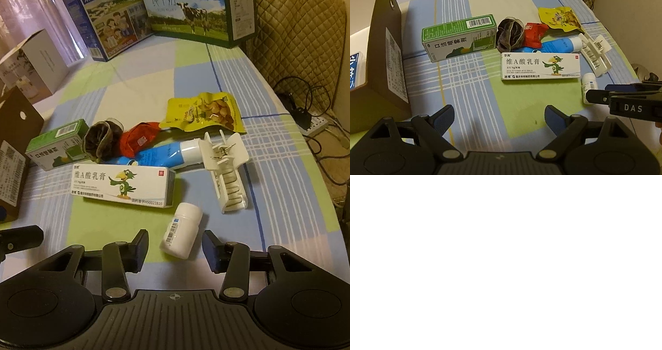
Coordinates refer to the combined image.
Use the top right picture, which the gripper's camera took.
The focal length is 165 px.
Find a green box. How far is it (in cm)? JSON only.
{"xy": [460, 36], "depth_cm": 22.7}
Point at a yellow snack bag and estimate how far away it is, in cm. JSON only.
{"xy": [559, 19], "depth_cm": 30.5}
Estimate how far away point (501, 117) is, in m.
0.217
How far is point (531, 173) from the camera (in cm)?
4.9
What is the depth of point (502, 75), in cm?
22.4
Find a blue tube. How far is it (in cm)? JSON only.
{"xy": [559, 44], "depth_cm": 26.8}
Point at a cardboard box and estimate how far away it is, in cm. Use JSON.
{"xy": [385, 51], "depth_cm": 16.9}
